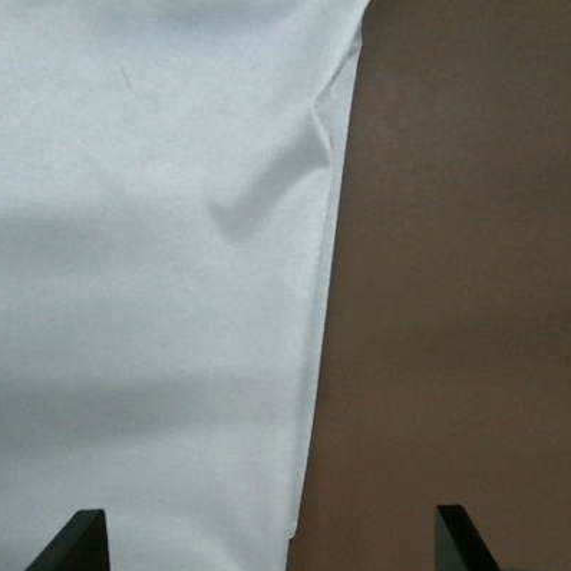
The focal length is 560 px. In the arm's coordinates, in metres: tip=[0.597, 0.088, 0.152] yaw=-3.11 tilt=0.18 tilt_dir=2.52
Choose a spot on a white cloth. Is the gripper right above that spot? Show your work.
White cloth: at (95, 151)
Going straight down, the gripper lands at: (250, 364)
Error right in the picture ≈ -0.071 m
Error up in the picture ≈ 0.112 m
Picture right, in the arm's axes = (cos(yaw), sin(yaw)) = (cos(-3.11), sin(-3.11)) = (-1.000, -0.032)
Picture up, in the arm's axes = (-sin(yaw), cos(yaw)) = (0.032, -1.000)
Move = error right × picture right + error up × picture up = -0.071 × (-1.000, -0.032) + 0.112 × (0.032, -1.000) = (0.075, -0.110) m
Target = tip + move = (0.597, 0.088) + (0.075, -0.110) = (0.672, -0.022) m
Distance to move = √(0.075² + (-0.110)²) = 0.133 m
Lined up (within 0.02 m)? 0.133 ≥ 0.02, so no
